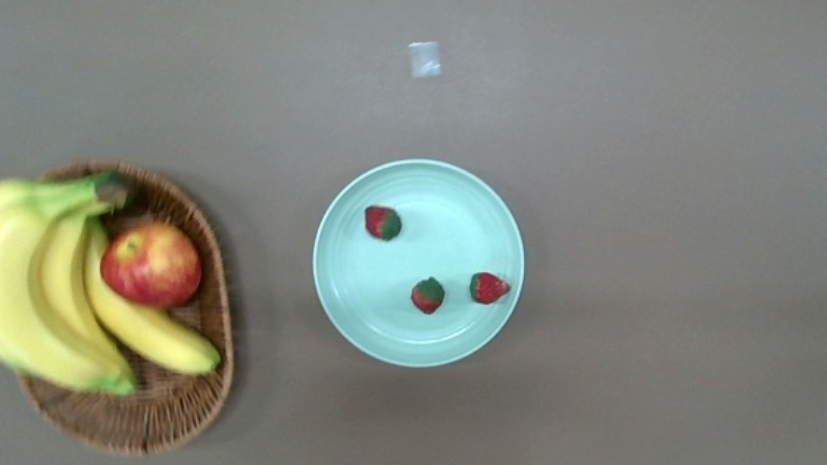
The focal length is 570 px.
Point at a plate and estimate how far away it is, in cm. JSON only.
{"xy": [459, 208], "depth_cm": 55.0}
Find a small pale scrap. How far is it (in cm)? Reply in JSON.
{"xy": [423, 61], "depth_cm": 52.8}
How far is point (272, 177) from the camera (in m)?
0.54
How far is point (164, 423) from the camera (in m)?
0.56
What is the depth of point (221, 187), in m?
0.54
